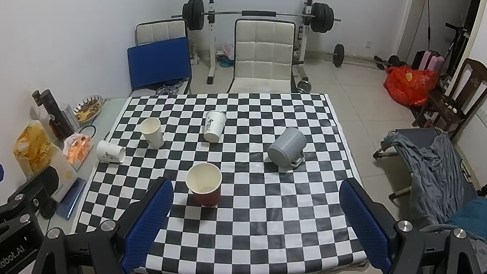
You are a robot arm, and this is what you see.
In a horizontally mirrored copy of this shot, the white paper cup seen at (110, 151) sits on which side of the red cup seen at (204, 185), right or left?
Right.
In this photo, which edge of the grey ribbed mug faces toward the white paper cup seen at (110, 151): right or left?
Left.
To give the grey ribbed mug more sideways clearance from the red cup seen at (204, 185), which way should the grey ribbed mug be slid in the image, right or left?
Right.
